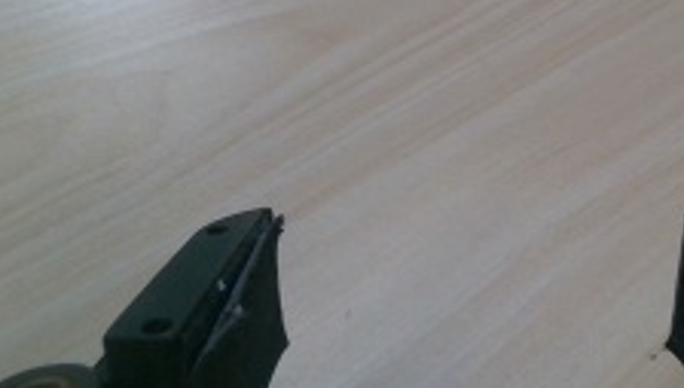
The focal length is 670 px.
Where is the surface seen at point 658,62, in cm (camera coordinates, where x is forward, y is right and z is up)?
(22.5, 11.2, 4.7)

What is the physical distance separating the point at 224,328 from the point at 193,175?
109mm

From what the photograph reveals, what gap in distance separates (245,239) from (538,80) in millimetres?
152

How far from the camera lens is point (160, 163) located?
0.604 feet

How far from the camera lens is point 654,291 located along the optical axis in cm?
17.0

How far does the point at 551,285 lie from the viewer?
0.17 metres

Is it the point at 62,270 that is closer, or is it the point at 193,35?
the point at 62,270

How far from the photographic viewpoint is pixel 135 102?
19.6 centimetres

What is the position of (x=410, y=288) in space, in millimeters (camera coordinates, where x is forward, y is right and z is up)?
(167, 18, -24)

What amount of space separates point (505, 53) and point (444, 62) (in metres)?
0.02

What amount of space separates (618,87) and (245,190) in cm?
12.9

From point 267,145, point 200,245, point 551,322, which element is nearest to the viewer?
point 200,245

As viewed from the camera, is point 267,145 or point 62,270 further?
point 267,145

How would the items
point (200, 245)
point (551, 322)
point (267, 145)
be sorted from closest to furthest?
point (200, 245)
point (551, 322)
point (267, 145)

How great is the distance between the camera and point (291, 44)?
21.5 cm

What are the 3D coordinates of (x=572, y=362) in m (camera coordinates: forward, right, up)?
(0.157, 0.057, -0.041)

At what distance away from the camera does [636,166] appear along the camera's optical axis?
0.643 ft

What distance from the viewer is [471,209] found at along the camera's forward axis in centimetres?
18.2

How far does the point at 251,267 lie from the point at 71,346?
3.29 inches

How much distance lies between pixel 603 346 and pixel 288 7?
146 mm

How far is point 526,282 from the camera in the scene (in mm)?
170

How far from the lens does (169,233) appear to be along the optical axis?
17.2cm

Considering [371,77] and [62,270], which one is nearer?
[62,270]
